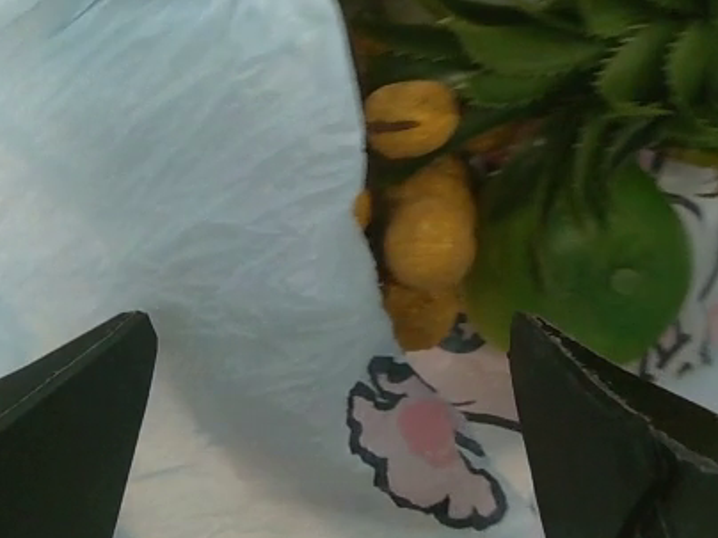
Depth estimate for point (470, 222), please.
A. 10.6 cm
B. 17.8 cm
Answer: B. 17.8 cm
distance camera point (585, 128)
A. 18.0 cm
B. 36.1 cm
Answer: A. 18.0 cm
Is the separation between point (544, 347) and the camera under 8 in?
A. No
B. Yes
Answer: B. Yes
